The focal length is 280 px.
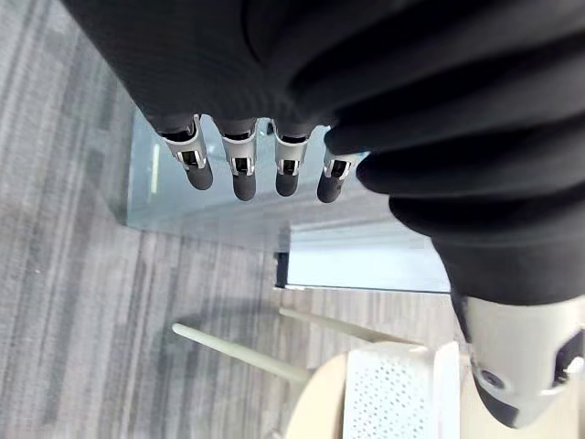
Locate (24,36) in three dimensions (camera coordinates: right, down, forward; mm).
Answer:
(-503, -351, 480)

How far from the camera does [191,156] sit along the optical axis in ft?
0.437

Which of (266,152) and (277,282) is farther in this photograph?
(277,282)

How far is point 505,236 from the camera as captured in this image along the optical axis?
64mm

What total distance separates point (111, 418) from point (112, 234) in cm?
38.3

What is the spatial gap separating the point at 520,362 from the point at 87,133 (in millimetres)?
732

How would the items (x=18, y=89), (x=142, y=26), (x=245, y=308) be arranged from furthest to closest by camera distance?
(x=245, y=308) → (x=18, y=89) → (x=142, y=26)

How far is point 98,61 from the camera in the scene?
1.891 feet

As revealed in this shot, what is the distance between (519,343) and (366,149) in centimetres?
10.1

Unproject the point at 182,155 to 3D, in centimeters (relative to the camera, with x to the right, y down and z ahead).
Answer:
(-5.7, -3.5, 13.1)

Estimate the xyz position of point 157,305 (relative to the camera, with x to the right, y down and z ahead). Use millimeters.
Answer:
(-344, 183, 659)

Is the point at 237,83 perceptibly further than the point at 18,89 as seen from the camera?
No

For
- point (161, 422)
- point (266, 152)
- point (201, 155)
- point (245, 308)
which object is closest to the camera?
point (201, 155)

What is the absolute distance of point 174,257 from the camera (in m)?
0.695

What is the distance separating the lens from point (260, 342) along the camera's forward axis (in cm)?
90.5

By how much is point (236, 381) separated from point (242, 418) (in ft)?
0.389

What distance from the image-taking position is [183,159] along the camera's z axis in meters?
0.136

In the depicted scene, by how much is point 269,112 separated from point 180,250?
0.710 m

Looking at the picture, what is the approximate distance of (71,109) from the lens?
0.536 m

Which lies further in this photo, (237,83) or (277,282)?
(277,282)

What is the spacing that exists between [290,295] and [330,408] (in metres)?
0.600

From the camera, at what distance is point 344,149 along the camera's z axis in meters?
0.072

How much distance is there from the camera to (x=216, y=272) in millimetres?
788
